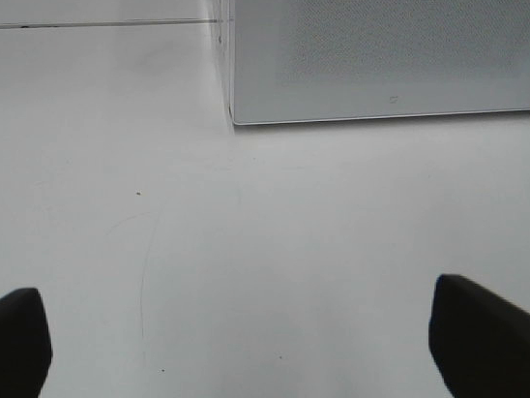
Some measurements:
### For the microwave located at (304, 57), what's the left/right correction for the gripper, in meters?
0.068 m right

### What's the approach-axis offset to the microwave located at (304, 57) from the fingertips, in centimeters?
38.9 cm

